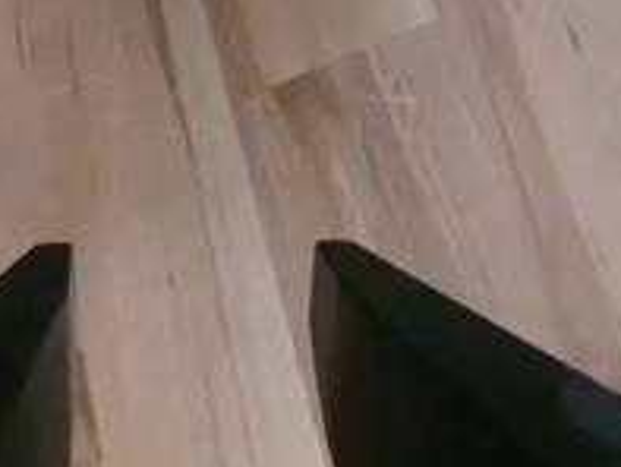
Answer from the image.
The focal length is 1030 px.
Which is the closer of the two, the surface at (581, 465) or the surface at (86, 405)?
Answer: The surface at (581, 465).
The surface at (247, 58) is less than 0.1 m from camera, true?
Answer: Nope.
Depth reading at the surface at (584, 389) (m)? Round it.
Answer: 0.08 m.
